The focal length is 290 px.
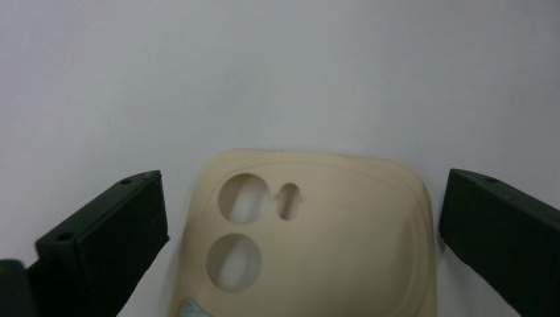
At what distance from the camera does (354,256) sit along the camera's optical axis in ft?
0.260

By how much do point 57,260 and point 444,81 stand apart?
13.4cm

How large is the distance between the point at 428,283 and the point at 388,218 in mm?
27

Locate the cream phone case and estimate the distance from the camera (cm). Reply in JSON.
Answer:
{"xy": [311, 238], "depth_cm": 8.2}

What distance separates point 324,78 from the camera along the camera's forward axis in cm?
12.1

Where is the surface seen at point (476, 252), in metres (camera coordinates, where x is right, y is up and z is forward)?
(0.050, -0.024, 0.072)

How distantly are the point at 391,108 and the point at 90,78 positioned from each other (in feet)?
0.452

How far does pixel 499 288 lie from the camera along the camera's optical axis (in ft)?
0.217

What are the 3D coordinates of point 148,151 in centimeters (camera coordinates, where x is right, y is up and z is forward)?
(-5.4, 0.3, 11.7)

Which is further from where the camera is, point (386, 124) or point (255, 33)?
point (255, 33)

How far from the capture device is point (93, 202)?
0.068 meters

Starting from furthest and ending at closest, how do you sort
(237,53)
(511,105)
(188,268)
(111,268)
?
(237,53) → (511,105) → (188,268) → (111,268)

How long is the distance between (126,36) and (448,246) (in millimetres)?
166

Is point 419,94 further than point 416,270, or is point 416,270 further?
point 419,94

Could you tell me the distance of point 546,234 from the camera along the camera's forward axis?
5.7 cm

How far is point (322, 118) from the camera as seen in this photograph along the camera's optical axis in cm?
11.4

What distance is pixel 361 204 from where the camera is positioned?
0.276 ft

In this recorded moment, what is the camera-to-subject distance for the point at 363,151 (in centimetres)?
10.7
